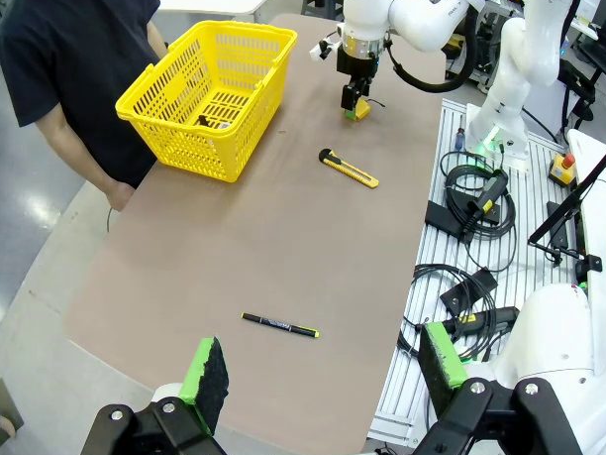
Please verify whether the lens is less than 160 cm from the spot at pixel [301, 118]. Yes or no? Yes.
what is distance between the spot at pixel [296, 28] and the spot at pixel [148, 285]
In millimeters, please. 919 mm.
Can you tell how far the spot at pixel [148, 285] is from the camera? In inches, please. 24.3 in.
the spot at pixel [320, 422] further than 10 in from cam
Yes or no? Yes.
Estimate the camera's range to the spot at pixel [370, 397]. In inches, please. 20.9 in.
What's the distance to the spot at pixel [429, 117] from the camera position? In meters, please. 0.854 m.
